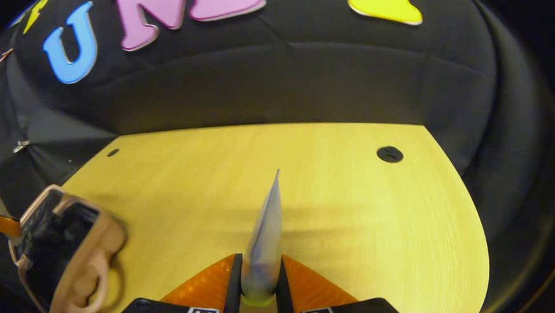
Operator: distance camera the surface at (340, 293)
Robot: About 3.1in.
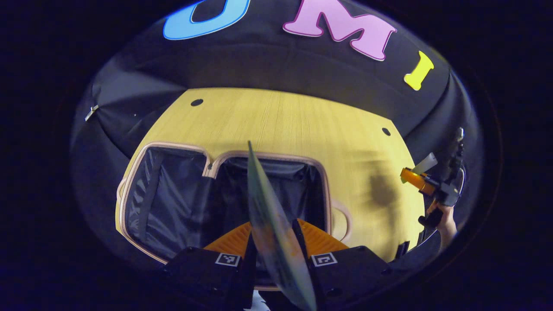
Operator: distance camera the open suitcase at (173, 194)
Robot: About 9.0in.
